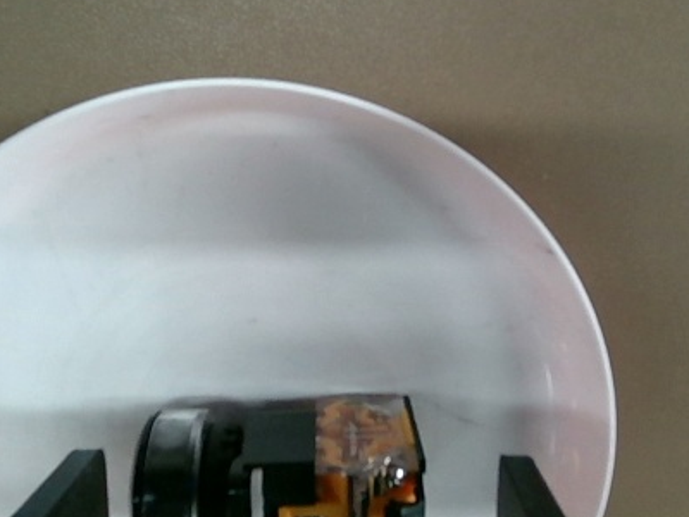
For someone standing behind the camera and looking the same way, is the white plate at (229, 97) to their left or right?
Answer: left
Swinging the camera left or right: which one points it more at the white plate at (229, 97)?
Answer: left
